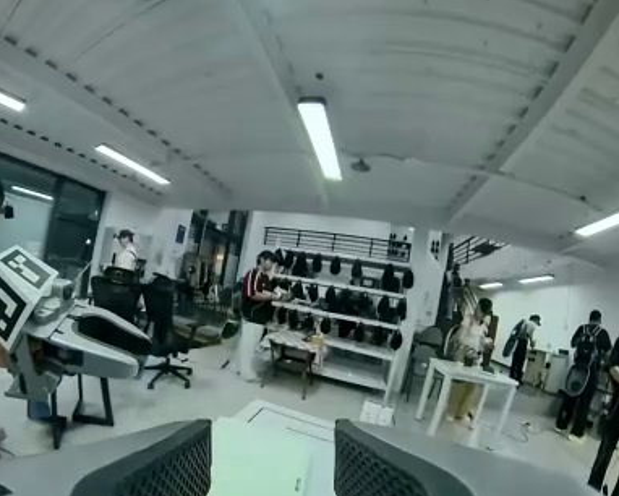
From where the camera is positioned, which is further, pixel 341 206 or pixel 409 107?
pixel 341 206

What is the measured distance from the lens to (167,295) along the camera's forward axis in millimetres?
2018

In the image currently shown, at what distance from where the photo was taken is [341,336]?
3.374 metres

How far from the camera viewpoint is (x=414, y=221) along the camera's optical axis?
3.876 m

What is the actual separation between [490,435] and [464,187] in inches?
118.69

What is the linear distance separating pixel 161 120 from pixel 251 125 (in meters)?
1.072

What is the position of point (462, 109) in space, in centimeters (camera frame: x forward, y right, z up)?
(184.6, 126.4, 118.0)

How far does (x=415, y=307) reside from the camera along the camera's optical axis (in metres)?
3.400

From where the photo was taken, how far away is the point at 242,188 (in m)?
4.357

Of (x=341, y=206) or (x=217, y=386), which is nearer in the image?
(x=217, y=386)

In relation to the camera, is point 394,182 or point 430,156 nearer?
point 430,156

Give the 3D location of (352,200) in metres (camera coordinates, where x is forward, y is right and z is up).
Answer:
(4.157, 0.714, 0.801)

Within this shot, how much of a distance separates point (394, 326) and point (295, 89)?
2.843m

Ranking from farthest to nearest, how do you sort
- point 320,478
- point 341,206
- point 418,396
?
point 341,206 → point 418,396 → point 320,478

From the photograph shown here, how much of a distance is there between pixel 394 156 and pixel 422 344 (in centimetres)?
274.0

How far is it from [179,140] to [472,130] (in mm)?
3235

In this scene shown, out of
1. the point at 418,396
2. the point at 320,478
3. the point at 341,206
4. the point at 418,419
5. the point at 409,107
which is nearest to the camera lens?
the point at 320,478

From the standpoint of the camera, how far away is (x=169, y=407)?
5.338 ft

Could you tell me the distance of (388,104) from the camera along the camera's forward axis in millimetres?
2028

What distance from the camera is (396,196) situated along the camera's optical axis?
3.761 meters

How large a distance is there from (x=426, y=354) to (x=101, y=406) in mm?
4045

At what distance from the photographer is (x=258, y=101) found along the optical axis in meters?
2.205

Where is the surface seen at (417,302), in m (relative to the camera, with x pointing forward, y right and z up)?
(3.445, 1.598, -0.746)
